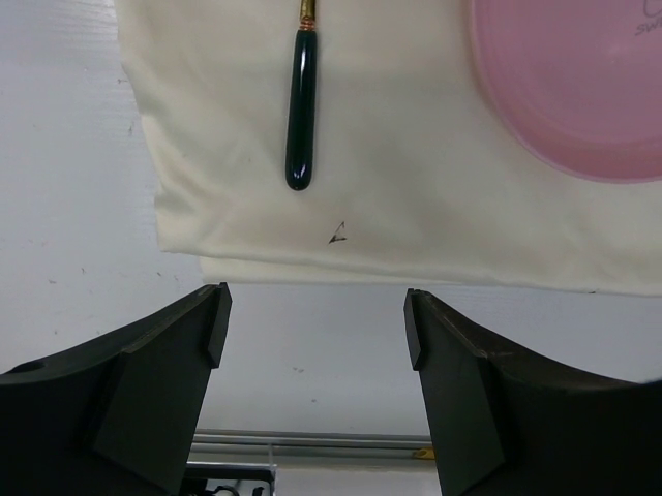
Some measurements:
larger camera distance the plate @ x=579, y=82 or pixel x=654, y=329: pixel x=654, y=329
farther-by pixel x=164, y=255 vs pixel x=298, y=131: 5.1 cm
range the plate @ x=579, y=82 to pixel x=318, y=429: 33.1 cm
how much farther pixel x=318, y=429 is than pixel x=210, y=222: 11.7 cm
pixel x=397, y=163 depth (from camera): 23.5 cm
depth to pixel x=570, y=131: 22.5 cm
